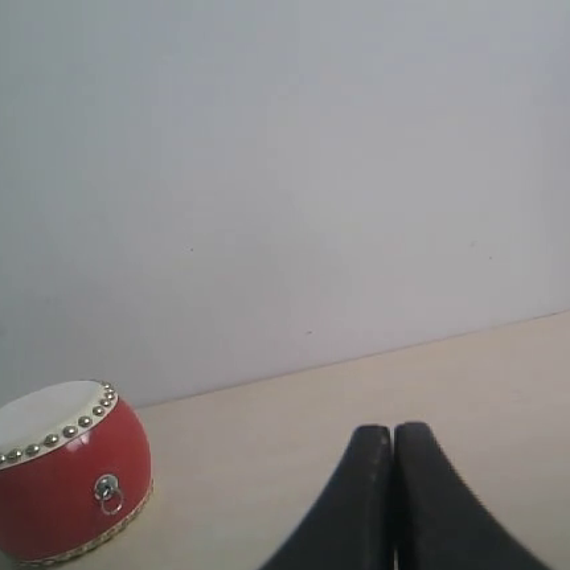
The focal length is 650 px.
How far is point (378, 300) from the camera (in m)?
0.690
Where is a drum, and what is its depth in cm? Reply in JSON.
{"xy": [53, 468], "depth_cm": 47.5}
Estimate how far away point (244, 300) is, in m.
0.685
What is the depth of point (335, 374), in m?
0.687
